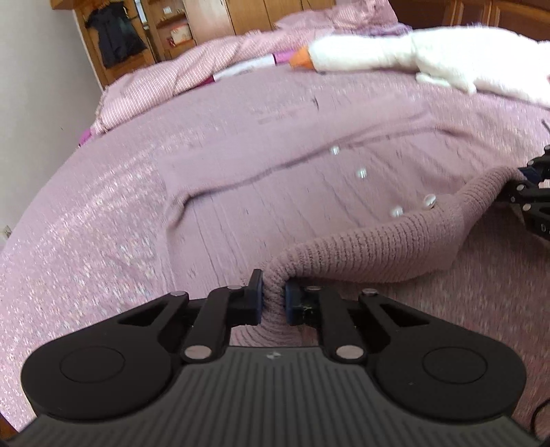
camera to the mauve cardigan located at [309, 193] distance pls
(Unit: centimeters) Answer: Roughly 28.6 centimeters from the viewpoint.
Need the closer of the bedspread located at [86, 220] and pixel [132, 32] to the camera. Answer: The bedspread located at [86, 220] is closer to the camera.
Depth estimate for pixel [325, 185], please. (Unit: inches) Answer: Somewhere near 11.4 inches.
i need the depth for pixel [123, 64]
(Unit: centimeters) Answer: About 235.6 centimeters.
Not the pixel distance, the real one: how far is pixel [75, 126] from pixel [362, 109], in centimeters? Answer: Around 292.0 centimeters, point to point.
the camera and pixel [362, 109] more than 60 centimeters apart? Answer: no
